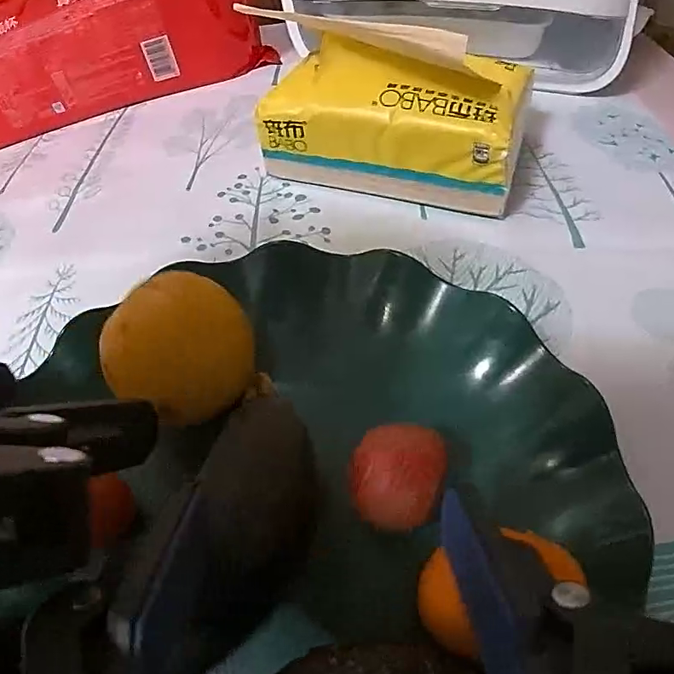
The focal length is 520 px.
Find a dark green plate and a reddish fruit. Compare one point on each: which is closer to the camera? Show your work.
Dark green plate: at (366, 342), depth ≈ 19.3 cm
Reddish fruit: at (400, 461), depth ≈ 14.6 cm
Compare the depths: 14.6 < 19.3
Answer: reddish fruit
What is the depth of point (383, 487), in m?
0.145
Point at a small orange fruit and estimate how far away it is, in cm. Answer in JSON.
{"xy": [442, 611], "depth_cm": 11.4}
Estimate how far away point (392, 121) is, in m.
0.221
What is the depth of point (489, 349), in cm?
17.5
